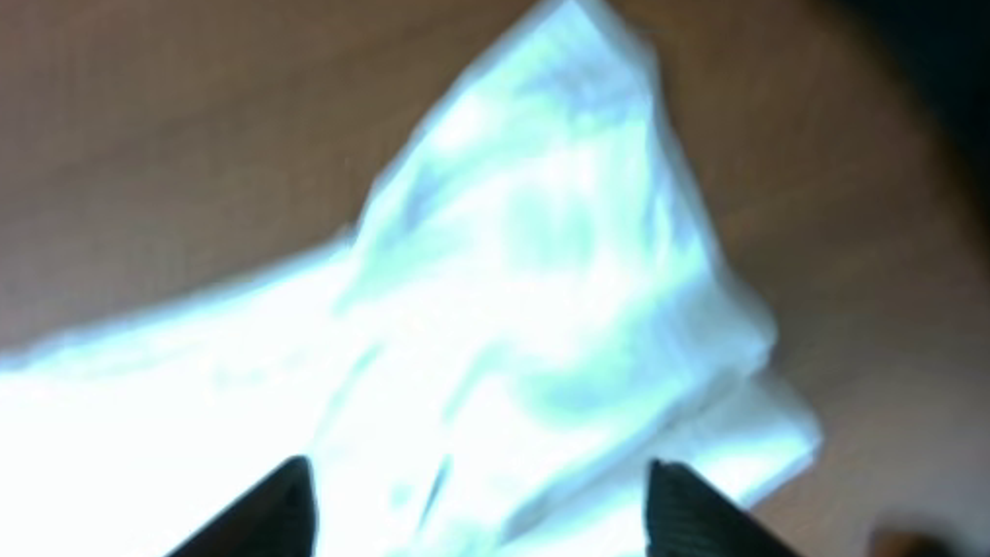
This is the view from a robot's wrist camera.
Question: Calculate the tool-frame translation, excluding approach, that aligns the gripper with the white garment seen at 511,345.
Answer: 5 mm to the right and 46 mm down.

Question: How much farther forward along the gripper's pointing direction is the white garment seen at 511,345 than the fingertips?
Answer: Around 112 mm.

